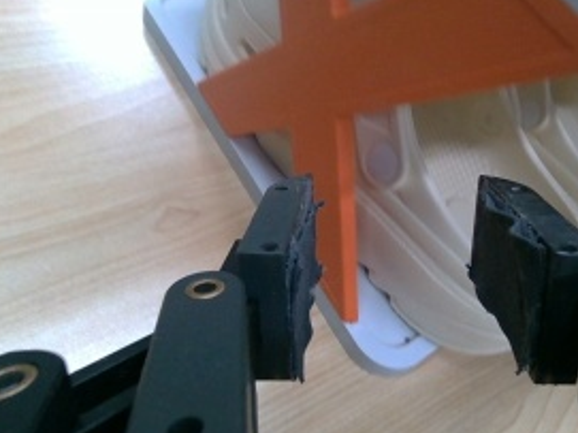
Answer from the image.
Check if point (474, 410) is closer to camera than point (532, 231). no
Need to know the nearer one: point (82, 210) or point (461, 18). point (461, 18)
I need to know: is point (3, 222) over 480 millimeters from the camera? no
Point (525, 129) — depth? about 221 millimeters
